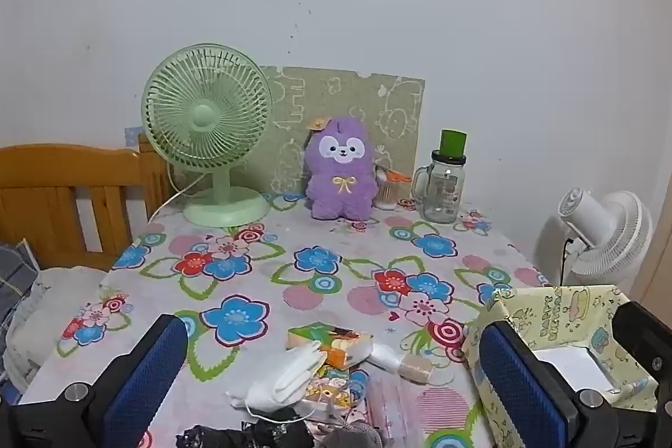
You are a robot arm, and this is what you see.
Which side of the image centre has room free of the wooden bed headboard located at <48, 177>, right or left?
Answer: Right.
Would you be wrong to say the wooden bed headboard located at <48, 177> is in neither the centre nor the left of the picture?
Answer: Yes.
